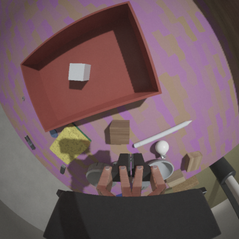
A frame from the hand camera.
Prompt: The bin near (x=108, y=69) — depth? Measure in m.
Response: That's 0.197 m.

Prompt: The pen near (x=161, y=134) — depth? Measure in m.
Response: That's 0.229 m.

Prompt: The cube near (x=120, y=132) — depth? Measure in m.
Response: That's 0.206 m.

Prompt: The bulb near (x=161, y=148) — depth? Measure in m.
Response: That's 0.221 m.

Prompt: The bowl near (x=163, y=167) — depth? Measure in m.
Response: That's 0.273 m.

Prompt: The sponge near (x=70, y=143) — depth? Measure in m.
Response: That's 0.238 m.

